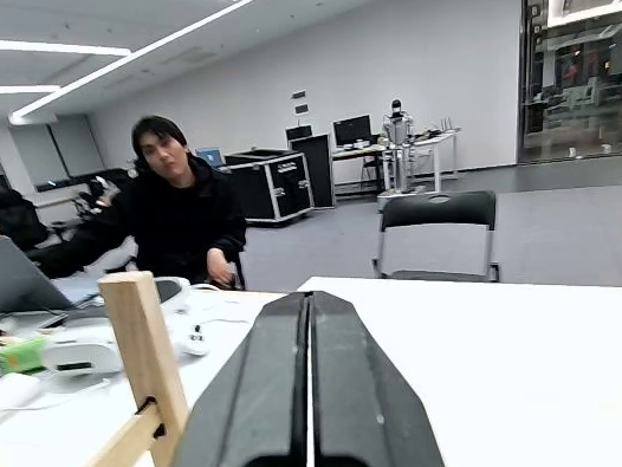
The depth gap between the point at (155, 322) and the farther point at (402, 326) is 32.6 centimeters.
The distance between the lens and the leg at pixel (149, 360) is 20.0 centimeters.
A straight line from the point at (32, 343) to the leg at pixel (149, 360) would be 49.8 centimeters long.
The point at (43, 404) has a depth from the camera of 48.3 centimeters.
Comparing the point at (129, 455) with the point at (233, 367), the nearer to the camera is the point at (233, 367).
